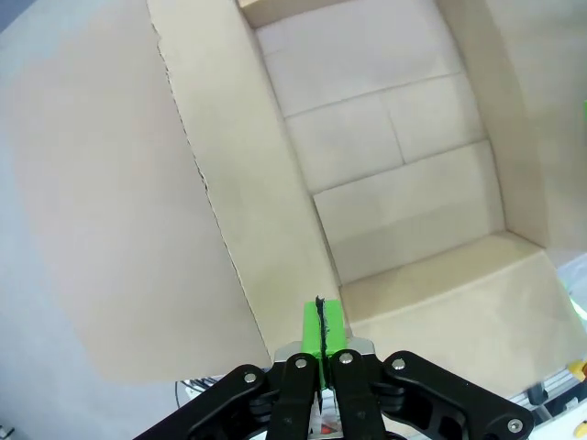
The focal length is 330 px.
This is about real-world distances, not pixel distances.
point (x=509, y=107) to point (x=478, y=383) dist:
29.2 centimeters
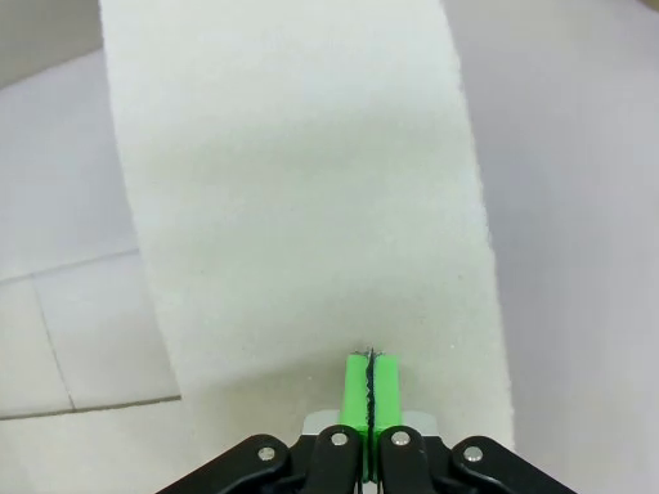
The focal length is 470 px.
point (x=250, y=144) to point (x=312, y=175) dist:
2.2 centimeters
